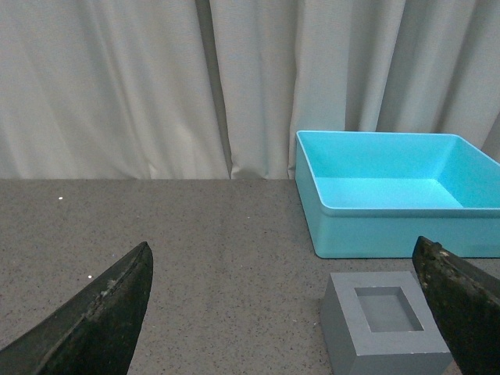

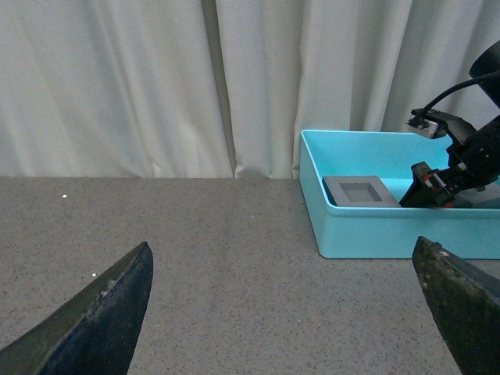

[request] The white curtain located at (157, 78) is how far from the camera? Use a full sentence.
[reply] Measured from the camera, the white curtain located at (157, 78) is 52.6 centimetres away.
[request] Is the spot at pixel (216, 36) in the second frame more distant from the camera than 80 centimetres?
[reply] No.
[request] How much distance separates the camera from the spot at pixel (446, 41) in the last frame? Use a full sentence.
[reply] The camera is separated from the spot at pixel (446, 41) in the last frame by 51.1 centimetres.
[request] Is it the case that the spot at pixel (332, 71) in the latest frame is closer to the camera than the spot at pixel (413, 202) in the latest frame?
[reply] No.
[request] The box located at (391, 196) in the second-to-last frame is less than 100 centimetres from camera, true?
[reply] Yes.
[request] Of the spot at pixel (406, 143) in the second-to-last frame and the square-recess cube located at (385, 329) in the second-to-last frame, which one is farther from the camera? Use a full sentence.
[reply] Out of the square-recess cube located at (385, 329) in the second-to-last frame and the spot at pixel (406, 143) in the second-to-last frame, the one further from the camera is the spot at pixel (406, 143) in the second-to-last frame.
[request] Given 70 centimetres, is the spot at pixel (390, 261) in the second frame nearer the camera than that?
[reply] Yes.
